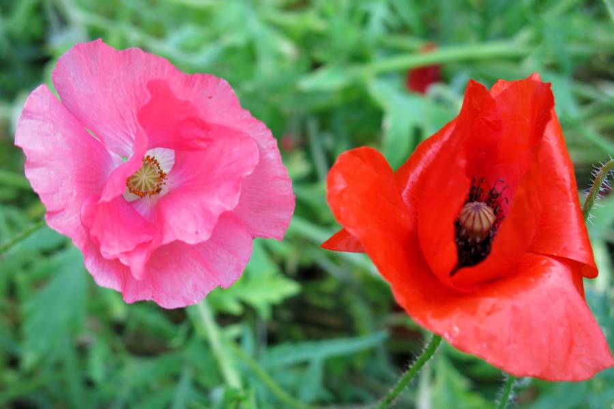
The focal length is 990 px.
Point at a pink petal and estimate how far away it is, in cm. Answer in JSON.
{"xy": [269, 170], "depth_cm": 24.9}
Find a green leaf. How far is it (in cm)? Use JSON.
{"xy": [318, 349], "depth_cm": 36.5}
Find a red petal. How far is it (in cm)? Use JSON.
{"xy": [451, 181], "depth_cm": 22.6}
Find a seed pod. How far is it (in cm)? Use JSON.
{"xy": [477, 220], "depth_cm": 24.2}
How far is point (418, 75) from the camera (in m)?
0.509
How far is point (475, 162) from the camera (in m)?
0.252
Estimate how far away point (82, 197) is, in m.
0.242
